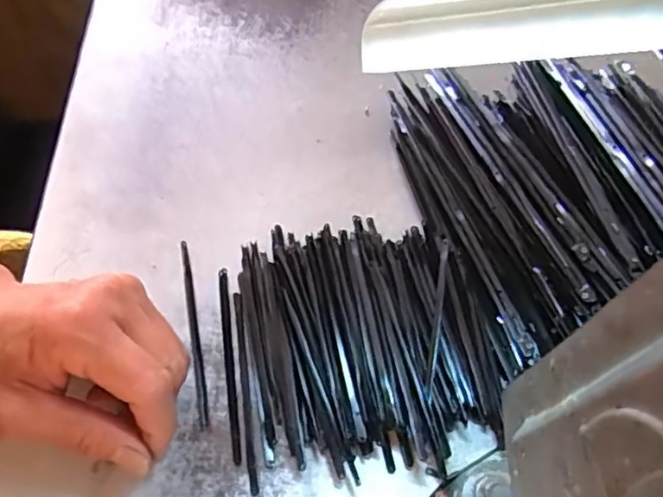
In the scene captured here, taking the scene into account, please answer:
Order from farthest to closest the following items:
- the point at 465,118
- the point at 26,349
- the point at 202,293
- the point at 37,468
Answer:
1. the point at 465,118
2. the point at 202,293
3. the point at 37,468
4. the point at 26,349

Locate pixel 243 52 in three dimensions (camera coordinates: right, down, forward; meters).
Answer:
(-0.057, -0.128, 0.404)

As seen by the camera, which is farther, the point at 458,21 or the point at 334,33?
the point at 334,33

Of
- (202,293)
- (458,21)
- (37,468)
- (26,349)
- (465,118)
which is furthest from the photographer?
(465,118)

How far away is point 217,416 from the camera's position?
0.960 ft

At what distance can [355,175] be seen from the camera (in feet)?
1.168

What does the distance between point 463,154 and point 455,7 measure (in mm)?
215

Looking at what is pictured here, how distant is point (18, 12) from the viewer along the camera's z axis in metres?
0.704

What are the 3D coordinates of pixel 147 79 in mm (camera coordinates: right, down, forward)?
(-113, -104, 387)

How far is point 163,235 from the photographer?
33.6cm

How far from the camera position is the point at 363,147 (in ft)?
1.201

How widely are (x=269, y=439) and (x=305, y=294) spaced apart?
72 mm

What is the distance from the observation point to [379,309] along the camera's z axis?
30.3cm

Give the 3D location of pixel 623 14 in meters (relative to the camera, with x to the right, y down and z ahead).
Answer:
(0.056, -0.045, 0.114)

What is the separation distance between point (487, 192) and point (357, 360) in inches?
4.69

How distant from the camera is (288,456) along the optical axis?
0.932 feet

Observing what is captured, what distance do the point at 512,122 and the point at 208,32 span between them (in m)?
0.207

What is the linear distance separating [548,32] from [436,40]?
0.080 feet

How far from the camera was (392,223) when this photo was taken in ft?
1.102

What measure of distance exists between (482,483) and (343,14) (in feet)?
1.030

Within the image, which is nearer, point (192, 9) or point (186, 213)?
point (186, 213)

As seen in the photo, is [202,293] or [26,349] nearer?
[26,349]

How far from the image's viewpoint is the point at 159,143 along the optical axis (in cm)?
36.7
